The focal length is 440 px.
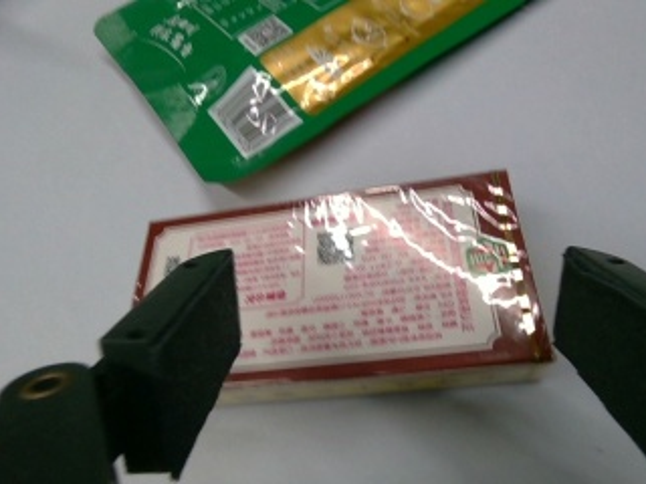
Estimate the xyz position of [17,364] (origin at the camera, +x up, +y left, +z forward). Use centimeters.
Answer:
(-4.6, 11.5, 17.5)

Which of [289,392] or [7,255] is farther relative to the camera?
[7,255]

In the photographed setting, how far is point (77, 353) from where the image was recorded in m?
0.17

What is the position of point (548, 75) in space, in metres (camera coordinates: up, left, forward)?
(0.069, -0.093, 0.173)

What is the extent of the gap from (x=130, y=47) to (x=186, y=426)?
228mm

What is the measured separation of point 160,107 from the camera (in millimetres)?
211

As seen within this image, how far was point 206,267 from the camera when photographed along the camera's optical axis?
0.09 metres

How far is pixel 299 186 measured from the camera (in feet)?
0.59

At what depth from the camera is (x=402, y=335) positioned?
0.12 meters

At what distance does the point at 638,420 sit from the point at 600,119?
0.13 m

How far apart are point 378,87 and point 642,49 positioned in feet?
0.36

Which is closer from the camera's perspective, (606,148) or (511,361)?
(511,361)

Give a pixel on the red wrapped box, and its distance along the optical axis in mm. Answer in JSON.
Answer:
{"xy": [342, 293], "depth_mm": 126}

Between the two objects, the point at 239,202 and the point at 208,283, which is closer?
the point at 208,283

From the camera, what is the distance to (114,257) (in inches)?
7.37

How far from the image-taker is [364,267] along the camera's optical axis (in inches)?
5.03

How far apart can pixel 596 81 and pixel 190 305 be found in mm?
177

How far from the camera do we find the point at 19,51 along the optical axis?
0.941 ft
